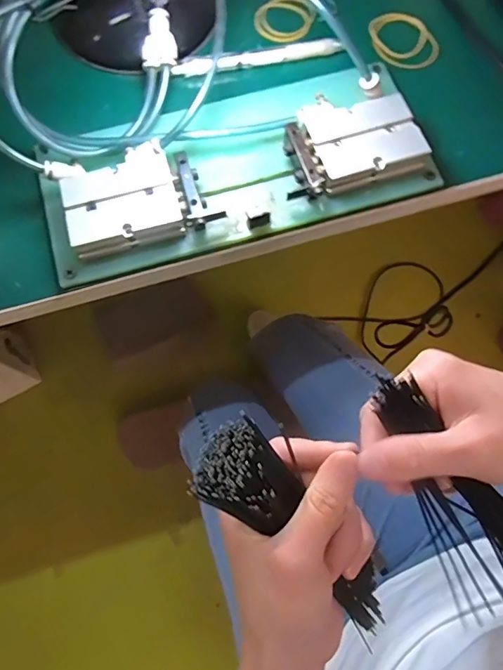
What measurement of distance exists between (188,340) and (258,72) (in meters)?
0.743

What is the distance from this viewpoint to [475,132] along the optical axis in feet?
1.209

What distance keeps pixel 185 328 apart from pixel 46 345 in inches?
12.08

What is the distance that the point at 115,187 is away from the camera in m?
0.324

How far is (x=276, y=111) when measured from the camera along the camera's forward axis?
0.373 metres

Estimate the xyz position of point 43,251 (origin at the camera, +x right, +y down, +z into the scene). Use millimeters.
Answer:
(-149, -60, 340)

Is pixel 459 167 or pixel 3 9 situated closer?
pixel 3 9

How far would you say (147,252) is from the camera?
330 mm

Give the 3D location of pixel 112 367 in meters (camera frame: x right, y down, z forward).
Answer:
(-0.315, 0.074, 1.077)

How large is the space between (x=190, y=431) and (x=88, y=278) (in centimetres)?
28.0

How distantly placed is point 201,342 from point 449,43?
79.5cm

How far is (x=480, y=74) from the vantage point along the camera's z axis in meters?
0.384

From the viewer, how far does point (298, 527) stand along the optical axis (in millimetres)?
208

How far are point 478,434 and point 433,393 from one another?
25 mm

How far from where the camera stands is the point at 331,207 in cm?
34.4

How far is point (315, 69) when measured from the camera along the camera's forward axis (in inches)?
15.52

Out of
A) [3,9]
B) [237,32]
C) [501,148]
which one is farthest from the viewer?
[237,32]

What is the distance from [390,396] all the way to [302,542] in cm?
7.6

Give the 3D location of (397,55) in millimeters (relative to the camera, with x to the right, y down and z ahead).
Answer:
(120, -229, 390)

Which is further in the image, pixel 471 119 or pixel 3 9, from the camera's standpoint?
pixel 471 119

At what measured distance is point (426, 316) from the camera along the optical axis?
2.298ft

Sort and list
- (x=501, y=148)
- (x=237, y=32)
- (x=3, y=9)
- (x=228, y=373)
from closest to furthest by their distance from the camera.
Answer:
(x=3, y=9) → (x=501, y=148) → (x=237, y=32) → (x=228, y=373)
